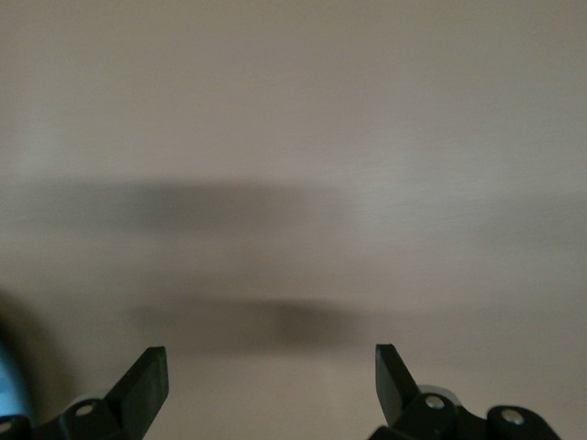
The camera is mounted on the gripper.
The surface at <329, 215> is how far from the camera in inches?
Roughly 8.4 inches.

What distance is the surface at <61, 189> from the camera at in inches?
Depth: 8.4 inches.

does the camera sit more than 6 inches from the surface at <260, 378>
yes

What's the range from the camera to the surface at <179, 310> in inches?
Its depth is about 8.6 inches.

What's the distance between the surface at <89, 235> and the surface at <260, 378> in inches?
Around 5.4 inches.

